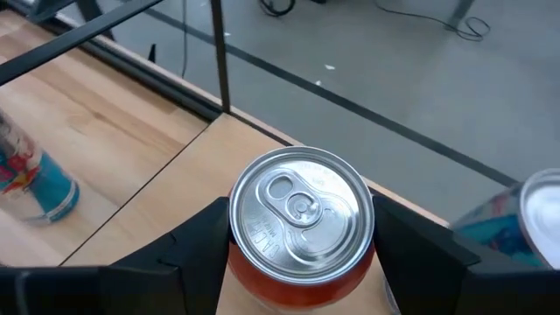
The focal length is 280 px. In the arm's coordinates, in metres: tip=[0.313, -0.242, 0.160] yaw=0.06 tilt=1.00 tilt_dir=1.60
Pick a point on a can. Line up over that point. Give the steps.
Can: at (302, 219)
Going straight down, the gripper lands at: (305, 206)
Offset right in the picture ≈ -0.001 m
Offset up in the picture ≈ -0.007 m
Picture right, in the arm's axes = (cos(yaw), sin(yaw)) = (cos(0.06), sin(0.06)) = (0.998, 0.060)
Picture up, in the arm's axes = (-sin(yaw), cos(yaw)) = (-0.060, 0.998)
Move = offset right × picture right + offset up × picture up = -0.001 × (0.998, 0.060) + (-0.007) × (-0.060, 0.998) = (-0.001, -0.007) m
Target = tip + move = (0.313, -0.242) + (-0.001, -0.007) = (0.312, -0.249) m
Length of the move = √((-0.001)² + (-0.007)²) = 0.007 m
Lined up before moving (within 0.02 m)? 0.007 < 0.02, so yes
